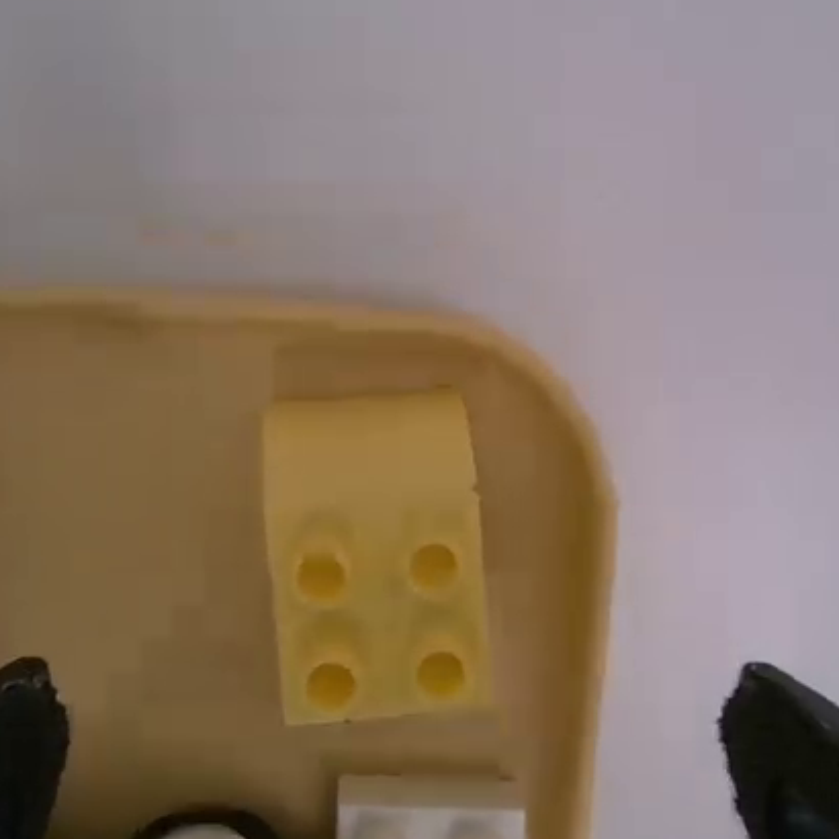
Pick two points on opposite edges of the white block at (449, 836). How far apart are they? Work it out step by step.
Actual span ≈ 3.2 cm
Endpoints: (336, 836), (524, 836)
Span in the image = 524 − 336 = 188 px
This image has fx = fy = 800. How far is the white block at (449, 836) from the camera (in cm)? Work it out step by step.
Depth = focal length × actual span ÷ span in the image = 800 × 3.2 ÷ 188 = 13.6 cm
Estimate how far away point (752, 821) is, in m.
0.088
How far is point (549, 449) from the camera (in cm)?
13.5
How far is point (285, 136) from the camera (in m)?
0.135
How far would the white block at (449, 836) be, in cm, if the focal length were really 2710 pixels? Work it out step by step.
Depth = focal length × actual span ÷ span in the image = 2710 × 3.2 ÷ 188 = 46.1 cm
